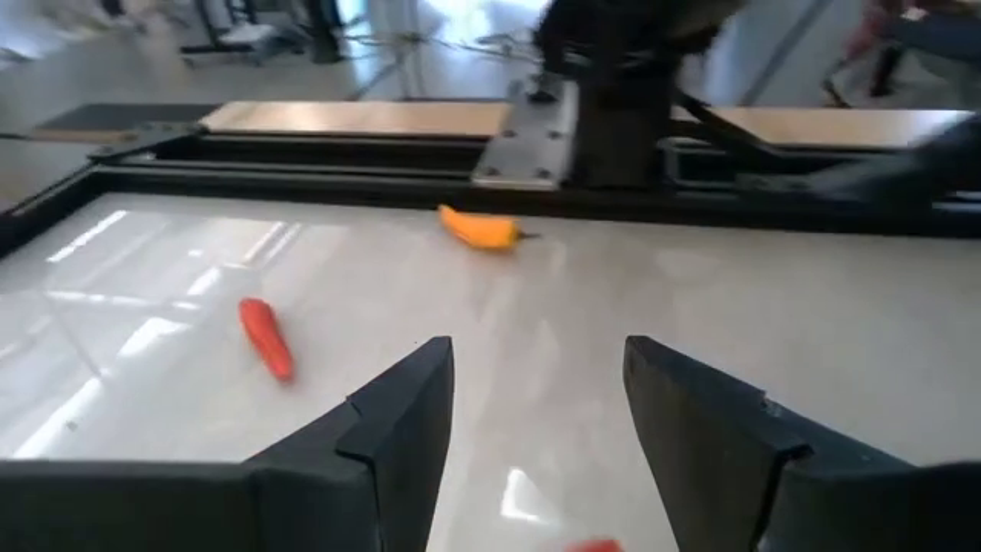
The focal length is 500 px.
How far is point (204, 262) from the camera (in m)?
0.28
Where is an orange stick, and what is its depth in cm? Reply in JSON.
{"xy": [483, 230], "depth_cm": 26.6}
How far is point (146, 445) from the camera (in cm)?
19.1
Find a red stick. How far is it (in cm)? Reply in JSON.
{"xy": [264, 338], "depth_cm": 22.1}
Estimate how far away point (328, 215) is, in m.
0.31
